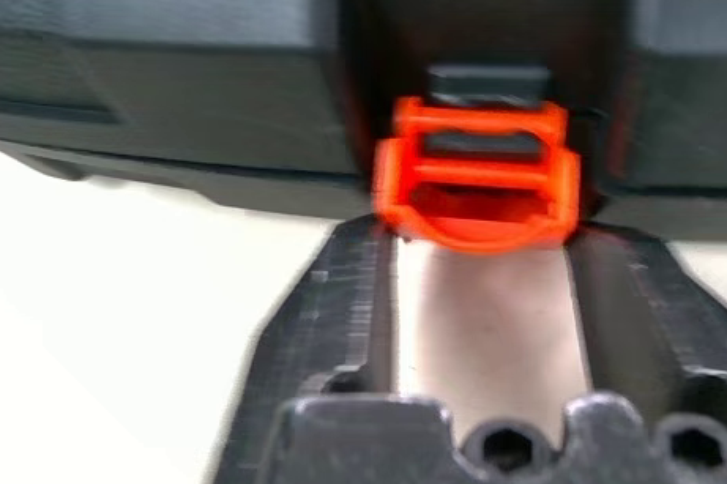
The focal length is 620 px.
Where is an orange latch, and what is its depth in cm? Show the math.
Location: (472, 204)
Edges: (376, 173), (578, 180)
Apparent span = sqrt((578 - 376)^2 + (180 - 173)^2) = 202 px
True span ≈ 2.9 cm
Distance = focal length * true span / apparent span = 620 * 2.9 / 202 = 8.9 cm
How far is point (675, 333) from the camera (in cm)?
6.7
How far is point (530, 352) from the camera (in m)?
0.116
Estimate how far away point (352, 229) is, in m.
0.091
